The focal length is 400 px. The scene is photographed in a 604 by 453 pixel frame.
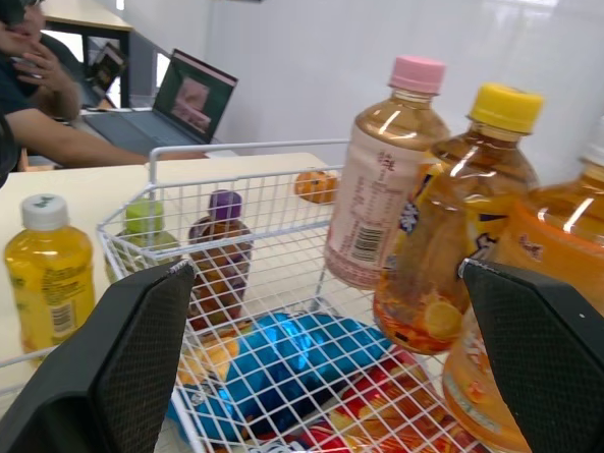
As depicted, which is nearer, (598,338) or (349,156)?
(598,338)

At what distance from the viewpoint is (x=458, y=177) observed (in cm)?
20.0

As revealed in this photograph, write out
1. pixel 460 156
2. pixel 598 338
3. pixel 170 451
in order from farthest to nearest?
pixel 170 451, pixel 460 156, pixel 598 338

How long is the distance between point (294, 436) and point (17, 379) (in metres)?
0.248

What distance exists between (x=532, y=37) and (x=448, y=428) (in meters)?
0.677

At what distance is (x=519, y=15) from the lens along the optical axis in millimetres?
684

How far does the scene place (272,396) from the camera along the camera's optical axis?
10.96 inches

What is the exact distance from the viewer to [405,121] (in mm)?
238

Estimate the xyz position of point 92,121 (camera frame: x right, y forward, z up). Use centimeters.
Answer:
(-61.5, 116.2, 30.7)

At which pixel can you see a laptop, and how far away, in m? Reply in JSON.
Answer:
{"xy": [191, 96], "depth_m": 1.210}

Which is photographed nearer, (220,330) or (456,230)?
(456,230)

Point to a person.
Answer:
(29, 102)

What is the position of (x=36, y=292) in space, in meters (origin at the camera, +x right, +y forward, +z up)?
(-0.203, 0.299, -0.051)

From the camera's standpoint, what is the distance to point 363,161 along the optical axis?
0.238m

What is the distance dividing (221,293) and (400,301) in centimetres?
17.3

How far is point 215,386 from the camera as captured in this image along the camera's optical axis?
10.29 inches

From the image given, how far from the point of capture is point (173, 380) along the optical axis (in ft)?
0.280

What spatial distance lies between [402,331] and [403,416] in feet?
0.270

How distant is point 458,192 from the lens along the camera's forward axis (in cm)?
19.9
